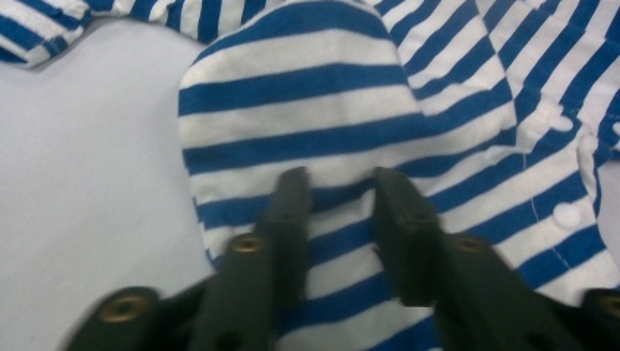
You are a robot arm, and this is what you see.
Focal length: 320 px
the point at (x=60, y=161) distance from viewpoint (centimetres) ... 11.2
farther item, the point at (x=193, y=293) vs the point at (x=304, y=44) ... point at (x=304, y=44)
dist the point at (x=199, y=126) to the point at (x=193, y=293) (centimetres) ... 5.4
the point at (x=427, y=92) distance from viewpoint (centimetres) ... 13.0
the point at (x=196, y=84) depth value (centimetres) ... 10.4
